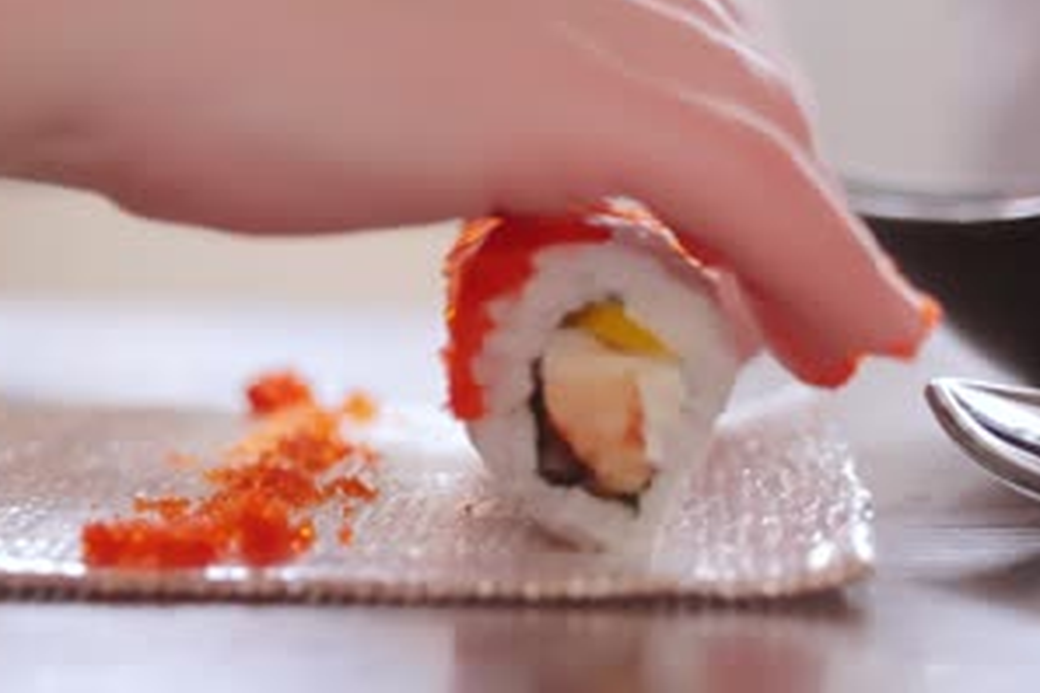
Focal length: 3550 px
How much is the width of the sushi roll? Reply in plain English.
It measures about 5.2 cm.
How far away does the sushi roll sit from the point where this was shot? Reply in plain English.
Close to 53.0 cm.
